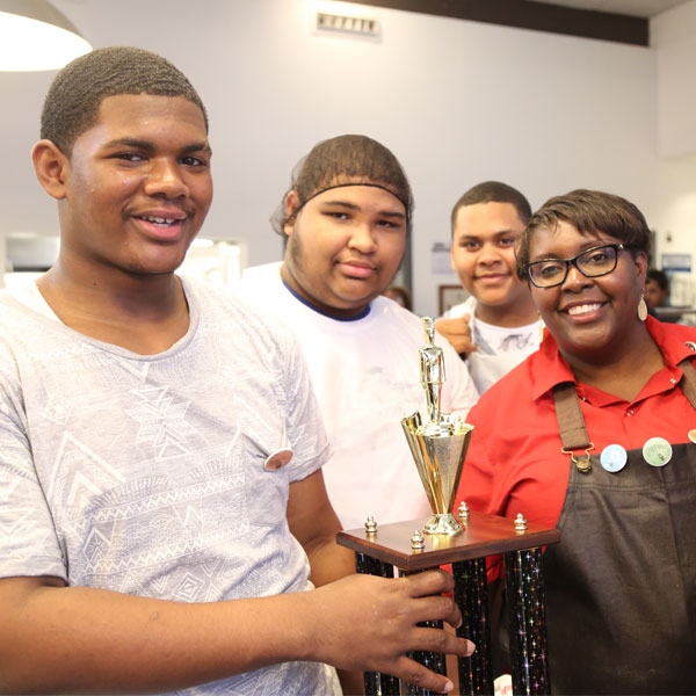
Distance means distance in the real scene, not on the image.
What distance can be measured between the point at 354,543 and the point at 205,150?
0.67 metres

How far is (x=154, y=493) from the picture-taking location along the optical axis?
3.55ft

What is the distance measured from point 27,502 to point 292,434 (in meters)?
0.48

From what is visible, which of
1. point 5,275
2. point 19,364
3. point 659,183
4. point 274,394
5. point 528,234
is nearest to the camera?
point 19,364

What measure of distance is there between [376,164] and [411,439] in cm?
90

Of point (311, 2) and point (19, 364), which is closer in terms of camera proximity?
point (19, 364)

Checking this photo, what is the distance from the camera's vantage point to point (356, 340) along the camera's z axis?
2002 mm

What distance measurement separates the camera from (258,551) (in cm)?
118

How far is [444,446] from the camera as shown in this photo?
1.28m

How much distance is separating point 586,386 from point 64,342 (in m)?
1.21

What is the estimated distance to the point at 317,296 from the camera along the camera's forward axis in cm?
201

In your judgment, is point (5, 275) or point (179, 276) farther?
point (5, 275)

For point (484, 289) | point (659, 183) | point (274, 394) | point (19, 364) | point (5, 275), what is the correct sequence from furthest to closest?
point (659, 183) > point (5, 275) > point (484, 289) > point (274, 394) > point (19, 364)

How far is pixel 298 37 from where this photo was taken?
6.25 m

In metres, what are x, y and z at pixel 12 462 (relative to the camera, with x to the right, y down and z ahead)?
(-0.42, 0.14, 0.99)

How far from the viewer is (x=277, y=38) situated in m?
6.17

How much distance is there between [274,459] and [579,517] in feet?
2.53

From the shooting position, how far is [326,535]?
1.46m

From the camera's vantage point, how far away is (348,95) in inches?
251

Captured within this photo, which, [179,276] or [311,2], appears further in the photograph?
[311,2]

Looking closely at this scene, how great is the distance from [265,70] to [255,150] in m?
0.63

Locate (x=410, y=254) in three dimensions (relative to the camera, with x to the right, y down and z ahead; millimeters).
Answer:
(521, -784, 6609)

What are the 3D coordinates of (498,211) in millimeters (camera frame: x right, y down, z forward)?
(516, -468, 2703)
